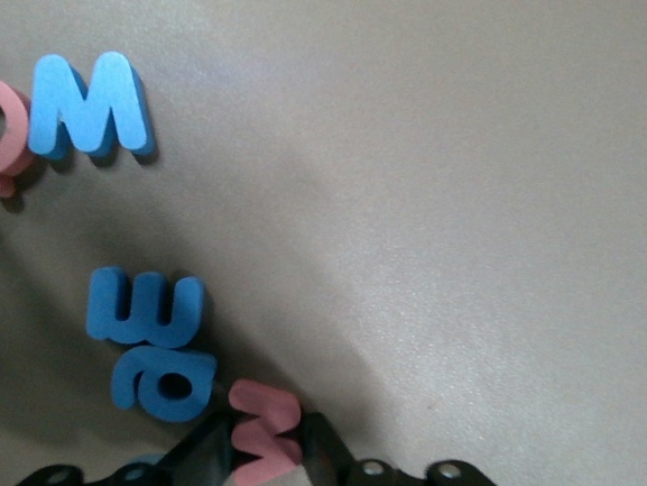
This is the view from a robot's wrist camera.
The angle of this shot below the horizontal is 85°.
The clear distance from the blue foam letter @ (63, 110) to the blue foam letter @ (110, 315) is 4 cm.
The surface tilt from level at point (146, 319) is 1°.
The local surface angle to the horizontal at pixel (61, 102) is 1°.
